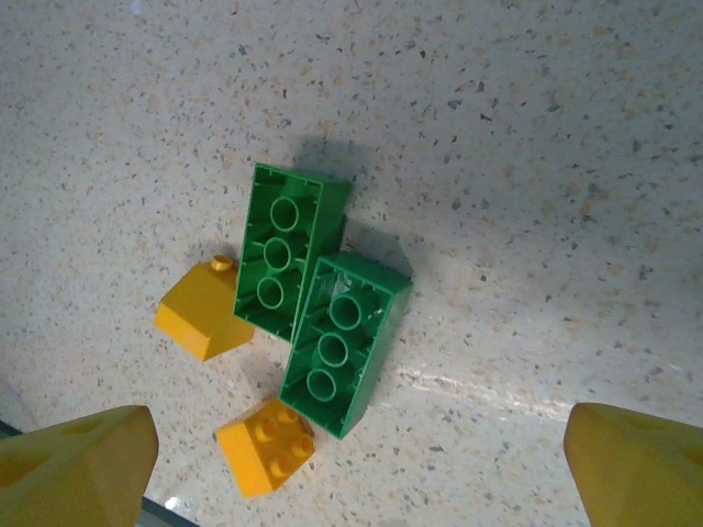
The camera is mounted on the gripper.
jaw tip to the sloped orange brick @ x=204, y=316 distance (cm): 11.0
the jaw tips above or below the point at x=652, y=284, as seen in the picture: below
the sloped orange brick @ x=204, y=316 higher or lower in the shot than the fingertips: higher
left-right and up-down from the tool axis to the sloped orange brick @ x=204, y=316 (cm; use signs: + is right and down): [-6.4, +2.6]
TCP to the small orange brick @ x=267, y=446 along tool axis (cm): 5.8
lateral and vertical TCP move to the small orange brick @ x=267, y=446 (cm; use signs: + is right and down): [-3.7, +7.2]
